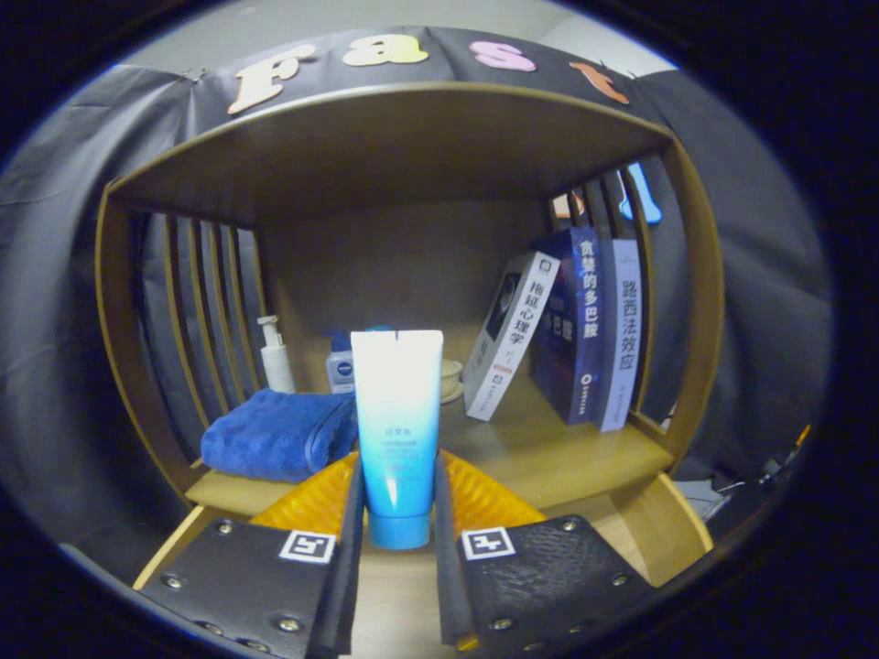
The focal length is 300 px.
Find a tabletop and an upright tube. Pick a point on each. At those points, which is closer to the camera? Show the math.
Tabletop: at (541, 458), depth ≈ 27.0 cm
Upright tube: at (396, 429), depth ≈ 11.5 cm
Depths: 11.5 < 27.0
Closer to the camera: upright tube
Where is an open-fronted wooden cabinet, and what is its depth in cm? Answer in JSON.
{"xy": [395, 146], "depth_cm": 23.5}
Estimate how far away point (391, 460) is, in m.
0.113
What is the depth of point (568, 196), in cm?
36.1
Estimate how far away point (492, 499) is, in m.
0.090
